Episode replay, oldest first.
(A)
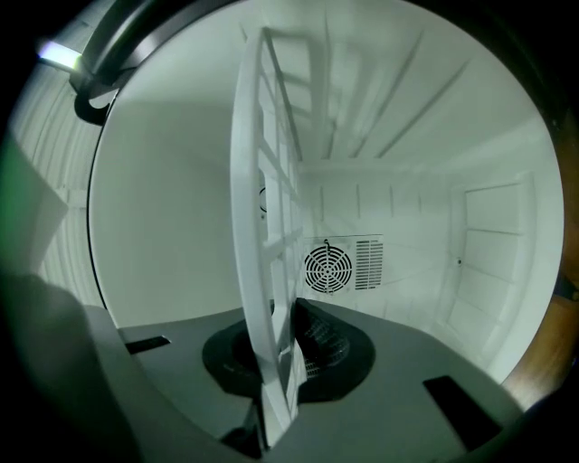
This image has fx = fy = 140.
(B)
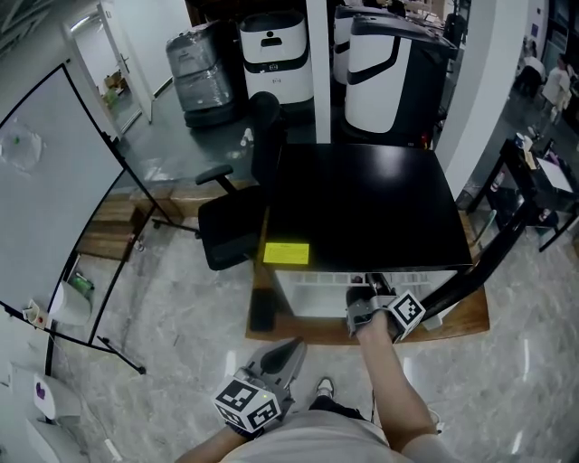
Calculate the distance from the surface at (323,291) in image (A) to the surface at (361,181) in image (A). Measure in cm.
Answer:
19.2 centimetres
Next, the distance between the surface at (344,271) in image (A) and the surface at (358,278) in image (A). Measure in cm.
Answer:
2.8 centimetres
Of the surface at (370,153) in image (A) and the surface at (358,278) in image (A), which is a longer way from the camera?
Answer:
the surface at (358,278) in image (A)
